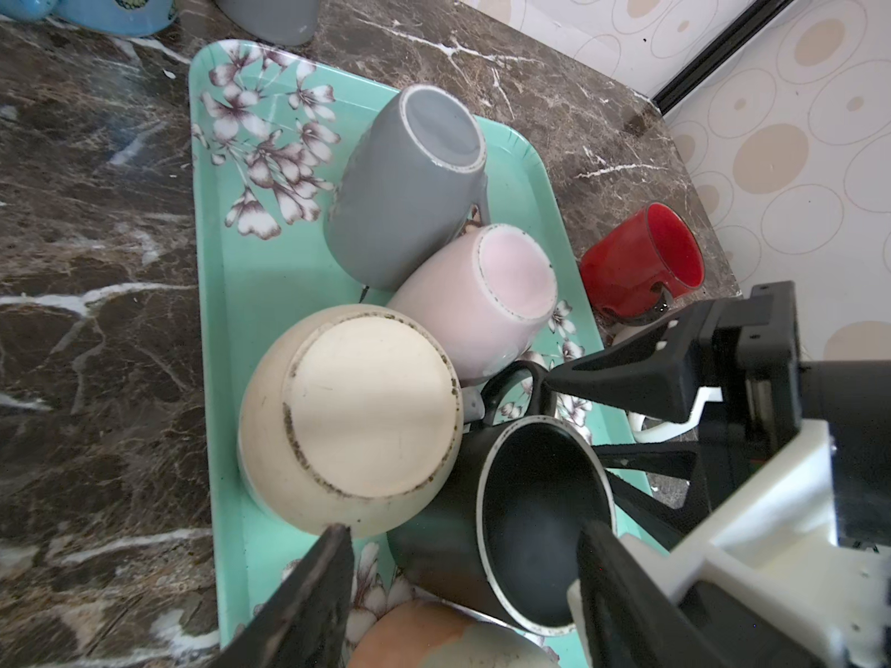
Which direction, up or down in its own view, must the hand go to point right at the green flowered tray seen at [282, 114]? Format: JSON -> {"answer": "up"}
do i go right to grab the green flowered tray? Format: JSON -> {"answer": false}
How far in front of the tool tip does the green flowered tray sit along the tool axis, ignoring sideways offset (mm)? Format: JSON -> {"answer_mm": 243}
From the tips of the fingers, how far forward along the approach axis is the red mug (mm)? Format: JSON -> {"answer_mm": 262}
left or right to line up w/ the red mug? Format: JSON -> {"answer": "right"}
